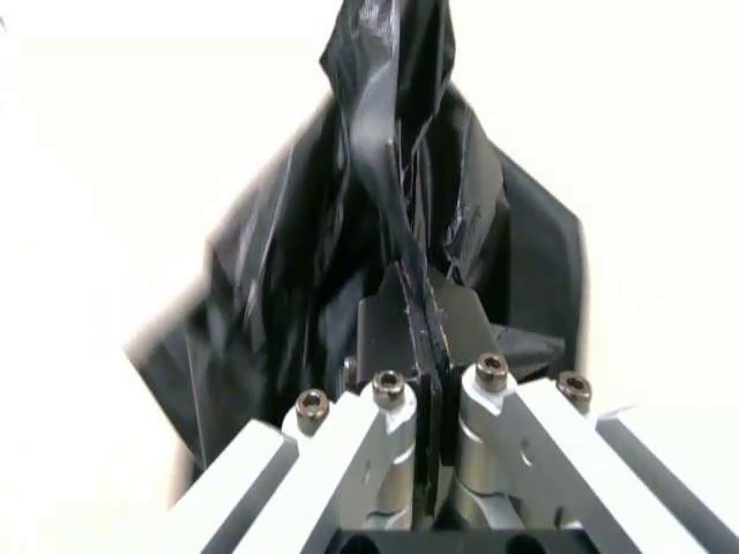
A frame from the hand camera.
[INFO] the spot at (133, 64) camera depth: 42.9 centimetres
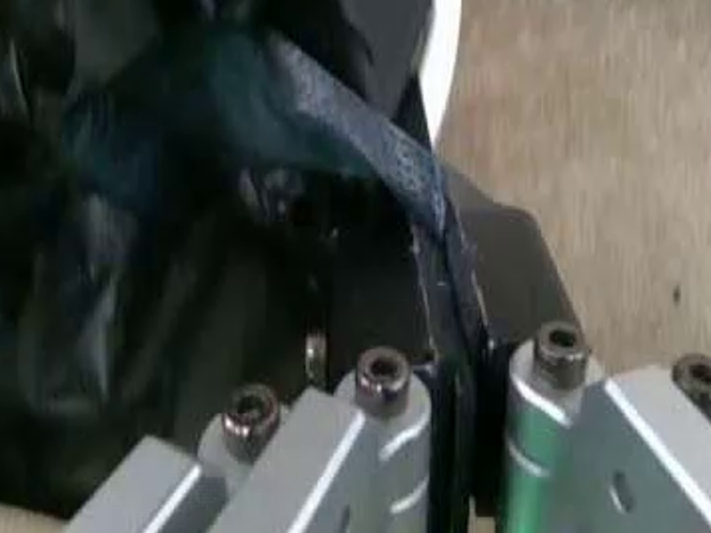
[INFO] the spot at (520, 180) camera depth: 48.2 centimetres
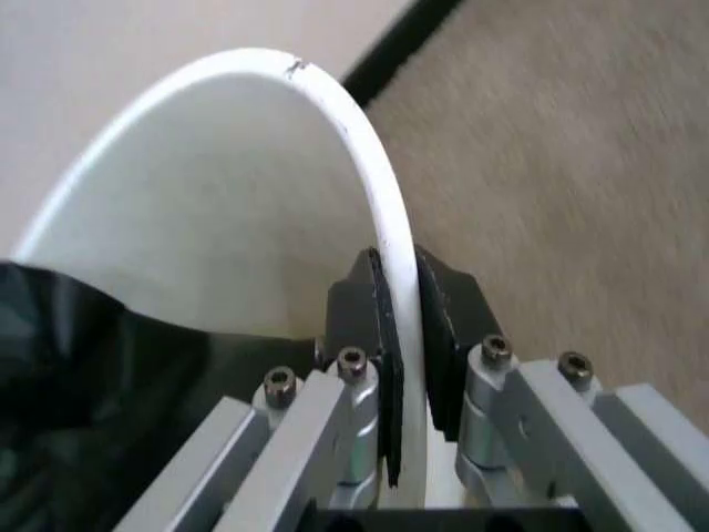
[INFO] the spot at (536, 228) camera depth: 36.9 centimetres
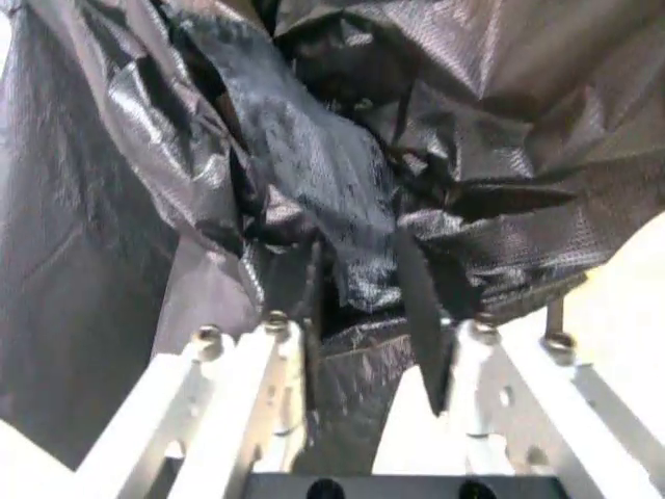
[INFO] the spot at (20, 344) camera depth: 17.5 centimetres
